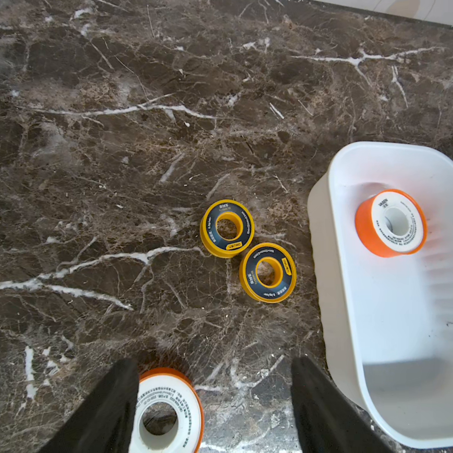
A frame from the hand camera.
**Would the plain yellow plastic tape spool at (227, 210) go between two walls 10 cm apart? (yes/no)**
yes

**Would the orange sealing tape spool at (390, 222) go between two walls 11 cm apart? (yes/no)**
yes

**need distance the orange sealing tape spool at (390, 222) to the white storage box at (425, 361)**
14.1 cm

